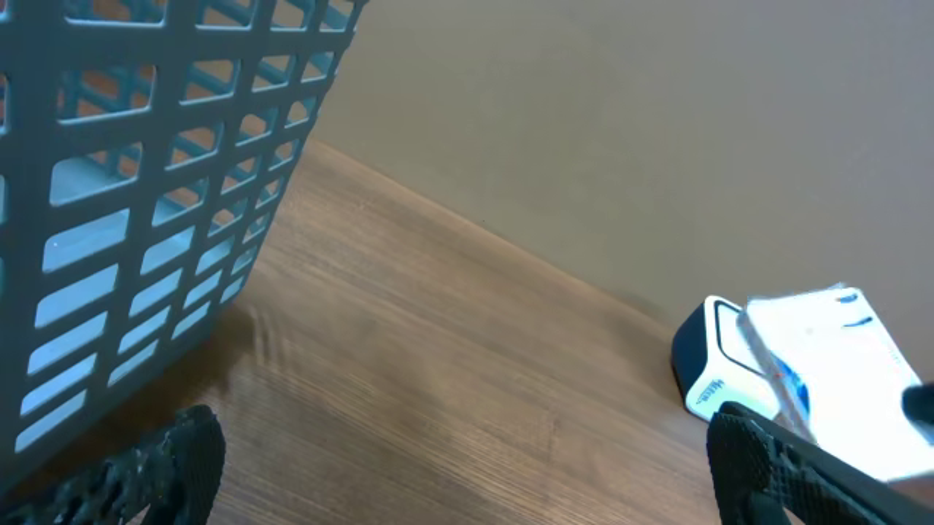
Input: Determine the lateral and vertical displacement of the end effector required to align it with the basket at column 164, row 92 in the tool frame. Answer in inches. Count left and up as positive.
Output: (3.3, 2.3)
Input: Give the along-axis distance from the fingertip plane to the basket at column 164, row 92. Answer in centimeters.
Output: 6.5
